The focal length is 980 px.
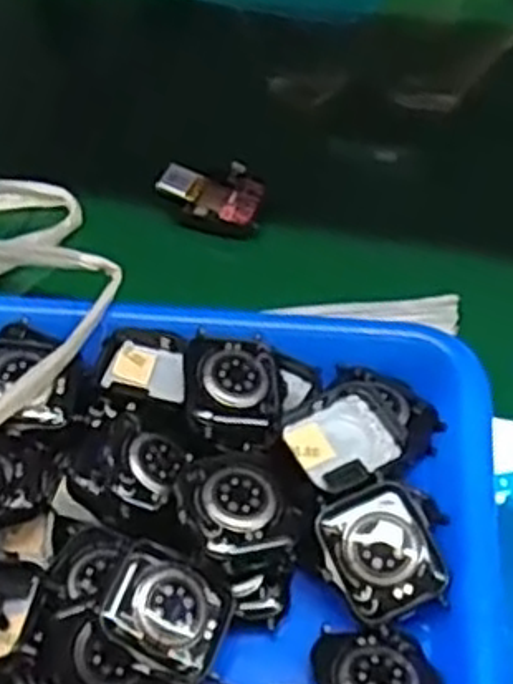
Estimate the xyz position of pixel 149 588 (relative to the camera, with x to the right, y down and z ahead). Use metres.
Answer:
(-0.035, 0.080, 0.317)

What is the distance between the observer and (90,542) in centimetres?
34.4

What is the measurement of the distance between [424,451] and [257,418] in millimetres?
66

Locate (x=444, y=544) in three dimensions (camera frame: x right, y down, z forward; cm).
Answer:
(6.4, 7.0, 34.3)

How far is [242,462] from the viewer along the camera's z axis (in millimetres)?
347

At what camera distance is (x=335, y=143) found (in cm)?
104.4

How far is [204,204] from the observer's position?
48.3 centimetres

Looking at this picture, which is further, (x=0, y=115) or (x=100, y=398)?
(x=0, y=115)

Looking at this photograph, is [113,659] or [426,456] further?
[426,456]

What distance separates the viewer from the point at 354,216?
1.100 meters

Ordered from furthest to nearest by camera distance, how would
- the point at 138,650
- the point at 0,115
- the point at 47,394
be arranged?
the point at 0,115, the point at 47,394, the point at 138,650

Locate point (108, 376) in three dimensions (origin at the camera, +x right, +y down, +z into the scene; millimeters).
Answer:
(-59, 14, 384)

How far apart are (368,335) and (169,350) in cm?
7.9

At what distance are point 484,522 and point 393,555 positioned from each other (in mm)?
36

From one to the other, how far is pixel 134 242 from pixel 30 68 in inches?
82.55

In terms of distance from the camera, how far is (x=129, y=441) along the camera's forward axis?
35.1 centimetres

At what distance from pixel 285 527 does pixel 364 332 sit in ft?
0.304

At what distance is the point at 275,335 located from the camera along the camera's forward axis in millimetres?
387

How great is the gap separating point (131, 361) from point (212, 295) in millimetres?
128

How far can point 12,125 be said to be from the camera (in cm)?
245.5

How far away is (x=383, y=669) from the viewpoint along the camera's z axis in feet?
1.027

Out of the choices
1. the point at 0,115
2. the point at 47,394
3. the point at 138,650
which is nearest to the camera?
the point at 138,650

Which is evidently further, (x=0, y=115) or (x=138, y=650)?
(x=0, y=115)
